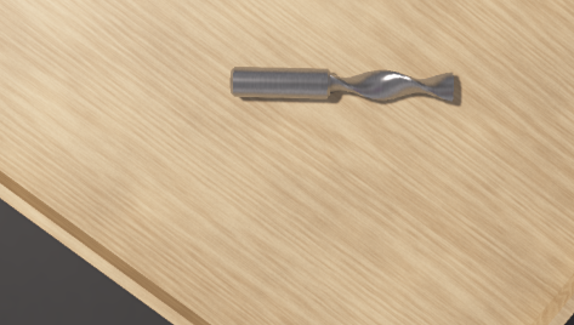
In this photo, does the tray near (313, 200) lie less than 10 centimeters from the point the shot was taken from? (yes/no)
No.

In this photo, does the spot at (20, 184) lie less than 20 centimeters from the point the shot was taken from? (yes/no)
No.

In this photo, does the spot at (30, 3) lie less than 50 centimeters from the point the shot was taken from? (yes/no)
Yes.

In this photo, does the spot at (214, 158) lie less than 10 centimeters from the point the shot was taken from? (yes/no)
No.

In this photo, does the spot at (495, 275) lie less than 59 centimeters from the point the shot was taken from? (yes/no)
Yes.

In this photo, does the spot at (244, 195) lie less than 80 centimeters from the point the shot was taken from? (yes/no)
Yes.

